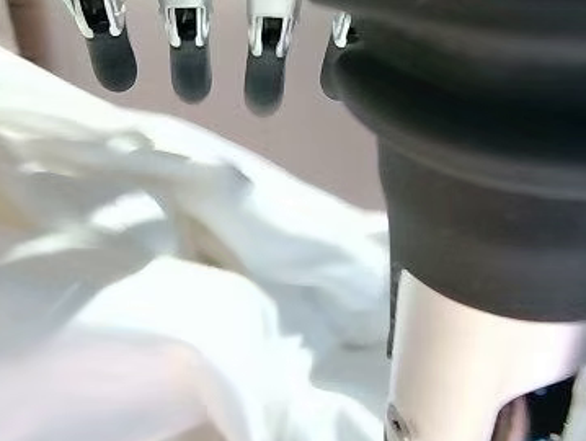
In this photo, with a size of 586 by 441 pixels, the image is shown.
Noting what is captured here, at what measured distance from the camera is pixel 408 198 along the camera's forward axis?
6.5 cm

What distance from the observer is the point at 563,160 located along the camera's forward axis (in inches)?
2.06

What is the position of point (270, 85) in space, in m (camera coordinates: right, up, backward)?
(-0.008, 0.047, -0.176)

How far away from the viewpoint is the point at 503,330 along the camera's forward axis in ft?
0.221

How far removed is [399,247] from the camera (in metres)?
0.071

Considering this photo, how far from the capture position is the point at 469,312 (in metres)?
0.068

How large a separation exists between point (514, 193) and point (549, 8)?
0.061 ft

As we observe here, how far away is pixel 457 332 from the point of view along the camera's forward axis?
7.0cm

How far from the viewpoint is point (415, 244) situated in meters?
0.067

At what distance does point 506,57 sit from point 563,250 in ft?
0.074

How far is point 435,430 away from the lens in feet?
0.270

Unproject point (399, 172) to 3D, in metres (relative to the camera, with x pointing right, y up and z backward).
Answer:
(0.013, 0.006, -0.064)

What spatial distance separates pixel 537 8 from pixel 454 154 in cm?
1.5

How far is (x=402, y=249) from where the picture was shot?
0.229 feet

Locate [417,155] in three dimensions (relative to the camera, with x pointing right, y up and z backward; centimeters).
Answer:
(1.3, 0.7, -5.9)
